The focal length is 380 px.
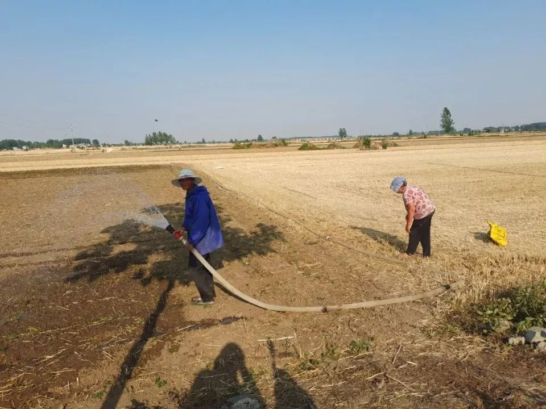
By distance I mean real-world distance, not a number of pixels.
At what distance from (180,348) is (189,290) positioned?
182 cm

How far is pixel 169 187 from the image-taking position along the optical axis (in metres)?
20.0

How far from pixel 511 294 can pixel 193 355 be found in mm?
4478

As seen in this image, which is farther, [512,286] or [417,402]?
[512,286]

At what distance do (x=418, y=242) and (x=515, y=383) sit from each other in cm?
378

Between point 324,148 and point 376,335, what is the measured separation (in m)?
59.1

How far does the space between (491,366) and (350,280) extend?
2725mm

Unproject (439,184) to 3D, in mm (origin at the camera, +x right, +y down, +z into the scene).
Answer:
(7943, -937, 18203)

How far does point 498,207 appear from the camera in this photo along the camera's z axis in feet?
40.8

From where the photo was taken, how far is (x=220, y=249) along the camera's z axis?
342 inches

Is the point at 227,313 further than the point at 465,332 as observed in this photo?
Yes

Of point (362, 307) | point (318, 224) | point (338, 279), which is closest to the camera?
point (362, 307)

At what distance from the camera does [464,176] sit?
2073 cm

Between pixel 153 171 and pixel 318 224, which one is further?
pixel 153 171

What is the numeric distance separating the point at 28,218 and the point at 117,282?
788cm

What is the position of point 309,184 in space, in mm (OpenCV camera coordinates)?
(1956, -1046, 20328)

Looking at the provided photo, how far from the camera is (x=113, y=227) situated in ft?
35.8

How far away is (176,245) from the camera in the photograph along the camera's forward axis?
357 inches

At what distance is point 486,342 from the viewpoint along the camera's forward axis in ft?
14.7

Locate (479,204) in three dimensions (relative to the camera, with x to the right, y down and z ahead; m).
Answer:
(7.06, 0.01, 13.02)

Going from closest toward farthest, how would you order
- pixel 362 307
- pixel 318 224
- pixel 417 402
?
pixel 417 402 → pixel 362 307 → pixel 318 224

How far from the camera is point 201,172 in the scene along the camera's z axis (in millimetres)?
27188

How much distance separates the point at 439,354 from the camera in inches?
171
